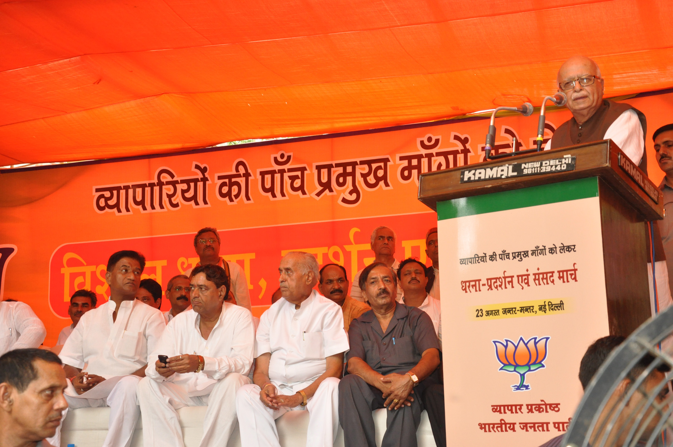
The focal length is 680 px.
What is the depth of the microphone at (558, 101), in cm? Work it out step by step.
Edge pixels: (565, 94), (536, 149)
Real span across the line of sight ≈ 22.4 cm
Span in pixels = √((565 - 536)² + (149 - 94)²) = 62 px
Distance = focal length · real span / span in pixels = 680 · 22.4 / 62 = 245.7 cm
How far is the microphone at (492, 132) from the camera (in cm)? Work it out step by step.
Edge pixels: (529, 103), (485, 158)
Real span across the line of sight ≈ 26.4 cm
Span in pixels = √((529 - 485)² + (158 - 103)²) = 70 px
Distance = focal length · real span / span in pixels = 680 · 26.4 / 70 = 256.5 cm
